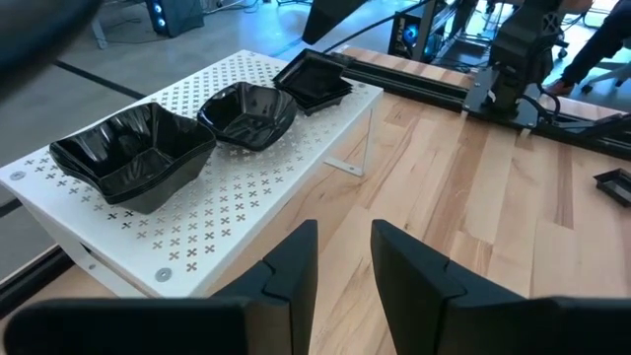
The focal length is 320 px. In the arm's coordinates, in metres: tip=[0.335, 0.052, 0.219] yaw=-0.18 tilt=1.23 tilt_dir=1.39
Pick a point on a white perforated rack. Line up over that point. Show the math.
White perforated rack: pixel (170, 248)
Going straight down, the gripper lands: below the picture
Error right in the picture ≈ -0.109 m
Error up in the picture ≈ 0.062 m
Picture right, in the arm's axes = (cos(yaw), sin(yaw)) = (cos(-0.18), sin(-0.18)) = (0.984, -0.179)
Picture up, in the arm's axes = (-sin(yaw), cos(yaw)) = (0.179, 0.984)
Move = error right × picture right + error up × picture up = -0.109 × (0.984, -0.179) + 0.062 × (0.179, 0.984) = (-0.096, 0.081) m
Goal = tip + move = (0.335, 0.052) + (-0.096, 0.081) = (0.239, 0.133) m
Distance to move = √((-0.096)² + 0.081²) = 0.126 m
Lined up before moving (within 0.02 m)? 0.126 ≥ 0.02, so no
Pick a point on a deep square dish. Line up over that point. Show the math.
Deep square dish: pixel (136, 156)
Going straight down, the gripper lands: below the picture
Error right in the picture ≈ -0.162 m
Error up in the picture ≈ 0.144 m
Picture right, in the arm's axes = (cos(yaw), sin(yaw)) = (cos(-0.18), sin(-0.18)) = (0.984, -0.179)
Picture up, in the arm's axes = (-sin(yaw), cos(yaw)) = (0.179, 0.984)
Move = error right × picture right + error up × picture up = -0.162 × (0.984, -0.179) + 0.144 × (0.179, 0.984) = (-0.134, 0.171) m
Goal = tip + move = (0.335, 0.052) + (-0.134, 0.171) = (0.201, 0.223) m
Distance to move = √((-0.134)² + 0.171²) = 0.217 m
Lined up before moving (within 0.02 m)? 0.217 ≥ 0.02, so no
